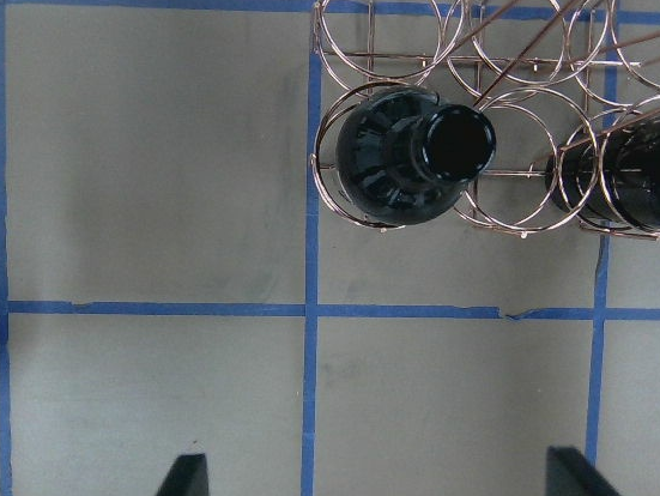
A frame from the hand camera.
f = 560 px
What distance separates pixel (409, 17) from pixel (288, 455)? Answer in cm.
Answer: The distance is about 36.5 cm.
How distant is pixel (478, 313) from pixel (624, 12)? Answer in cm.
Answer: My estimate is 26.7 cm.
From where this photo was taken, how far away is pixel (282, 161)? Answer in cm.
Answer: 44.2 cm from the camera.
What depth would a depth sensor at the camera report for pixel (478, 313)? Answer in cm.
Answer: Looks like 45.6 cm.
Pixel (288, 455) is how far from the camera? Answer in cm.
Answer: Approximately 45.6 cm.
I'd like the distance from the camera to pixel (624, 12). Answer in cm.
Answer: It's roughly 44.5 cm from the lens.
